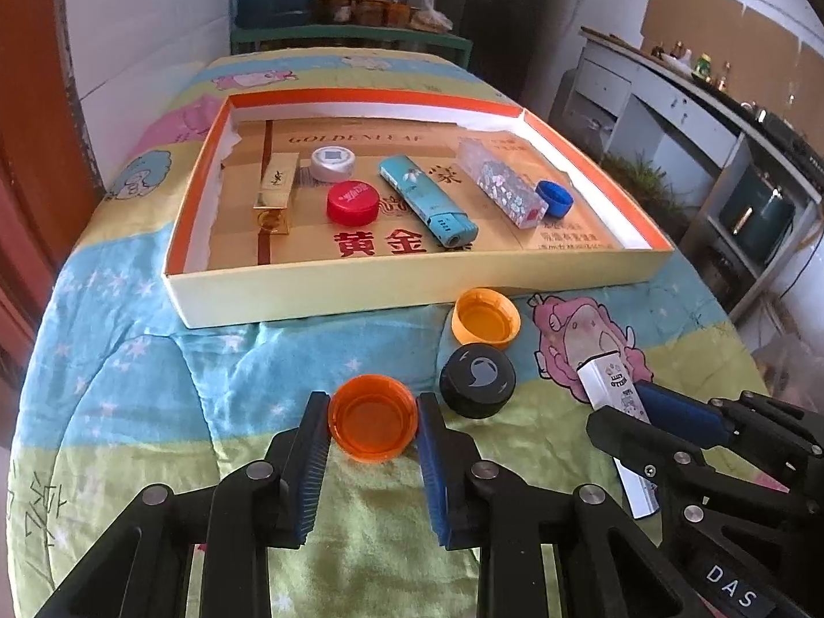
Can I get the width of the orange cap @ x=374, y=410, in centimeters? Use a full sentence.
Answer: The physical width of the orange cap @ x=374, y=410 comes out to 3.0 centimeters.
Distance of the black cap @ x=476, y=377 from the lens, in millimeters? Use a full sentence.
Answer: The black cap @ x=476, y=377 sits 131 millimeters from the camera.
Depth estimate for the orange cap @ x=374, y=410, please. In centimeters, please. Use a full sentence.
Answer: In camera coordinates, the orange cap @ x=374, y=410 has a depth of 12.0 centimeters.
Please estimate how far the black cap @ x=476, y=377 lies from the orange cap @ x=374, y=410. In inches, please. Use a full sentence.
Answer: The orange cap @ x=374, y=410 lies at a distance from the black cap @ x=476, y=377 of about 1.6 inches.
